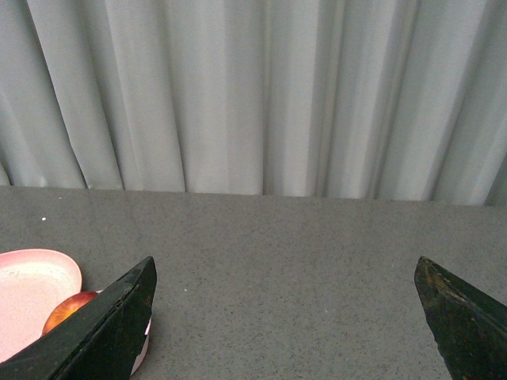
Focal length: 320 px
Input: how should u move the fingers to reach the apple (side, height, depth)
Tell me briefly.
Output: 20.5 cm to the left, 19.3 cm down and 14.2 cm forward, relative to the hand.
